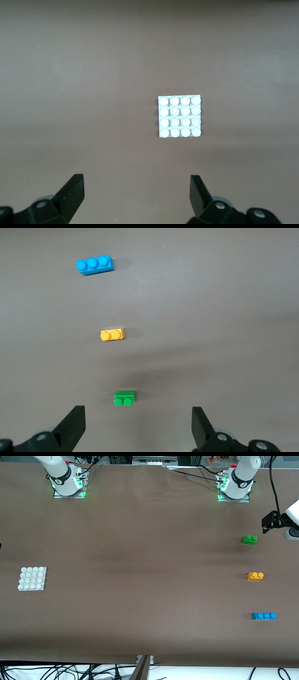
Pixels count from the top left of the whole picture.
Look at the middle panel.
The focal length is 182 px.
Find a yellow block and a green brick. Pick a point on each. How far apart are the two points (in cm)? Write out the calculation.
Yellow block: at (112, 334), depth ≈ 53.7 cm
Green brick: at (125, 398), depth ≈ 57.5 cm
Difference across the image ≈ 20.4 cm
Depth difference = 57.5 - 53.7 = 3.8 cm
Straight-line distance = √(difference across the image² + depth difference²) = √(20.4² + 3.8²) = 20.8 cm
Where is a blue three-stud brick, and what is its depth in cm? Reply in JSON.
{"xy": [94, 265], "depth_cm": 50.2}
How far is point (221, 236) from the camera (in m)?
0.521
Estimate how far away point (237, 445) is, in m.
0.107
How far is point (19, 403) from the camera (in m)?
0.631
